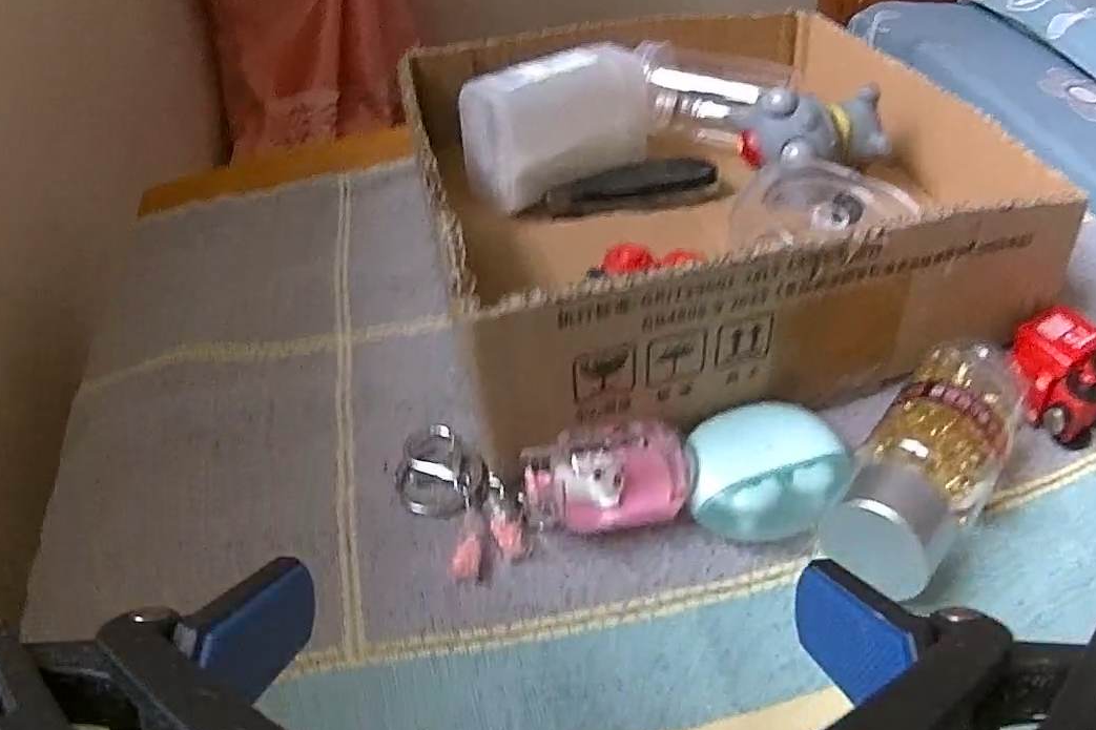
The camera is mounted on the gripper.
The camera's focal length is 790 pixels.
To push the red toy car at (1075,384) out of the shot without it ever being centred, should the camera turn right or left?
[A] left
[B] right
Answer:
A
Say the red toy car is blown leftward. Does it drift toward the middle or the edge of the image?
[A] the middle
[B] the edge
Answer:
A
